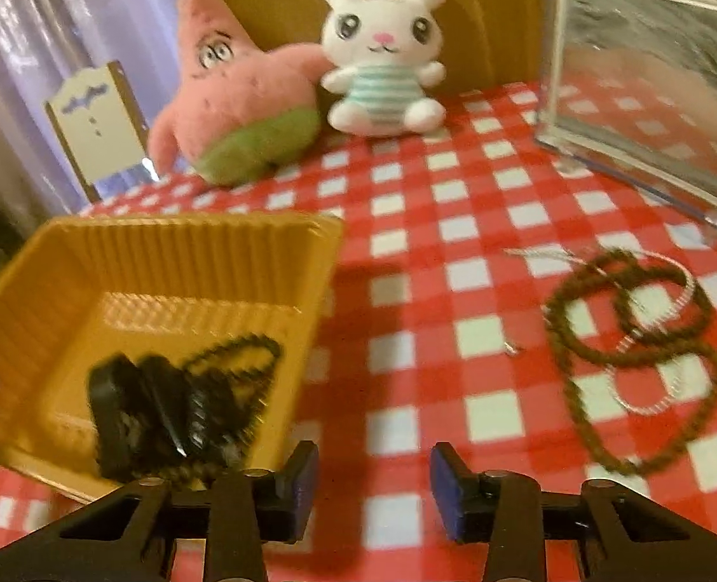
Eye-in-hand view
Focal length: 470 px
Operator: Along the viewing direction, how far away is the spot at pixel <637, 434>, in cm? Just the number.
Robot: 19.4
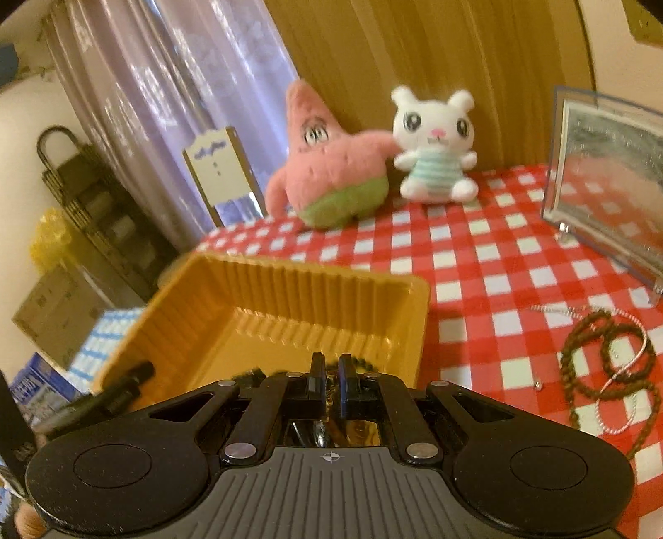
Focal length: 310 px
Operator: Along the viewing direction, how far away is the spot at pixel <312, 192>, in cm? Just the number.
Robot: 43.2
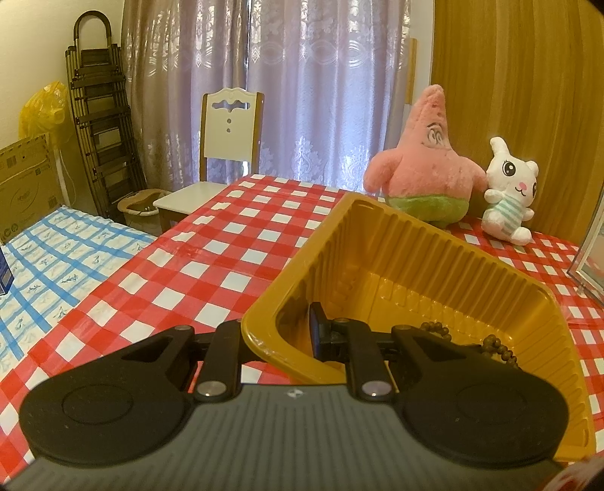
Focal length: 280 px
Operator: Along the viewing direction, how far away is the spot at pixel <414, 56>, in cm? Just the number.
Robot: 64.8
